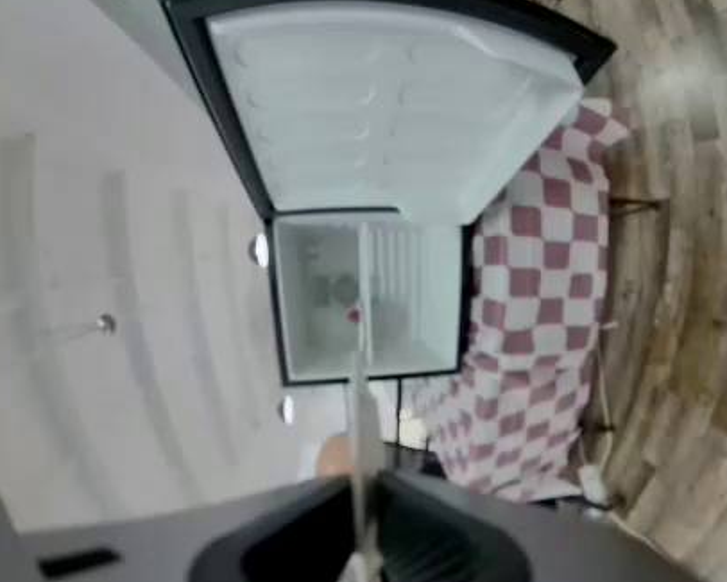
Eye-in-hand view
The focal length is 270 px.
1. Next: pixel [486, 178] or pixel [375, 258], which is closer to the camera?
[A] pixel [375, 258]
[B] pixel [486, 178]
[B]
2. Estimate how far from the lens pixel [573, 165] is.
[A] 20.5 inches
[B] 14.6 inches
[A]
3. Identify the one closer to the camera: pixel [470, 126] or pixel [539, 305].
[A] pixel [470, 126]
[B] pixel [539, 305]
[A]
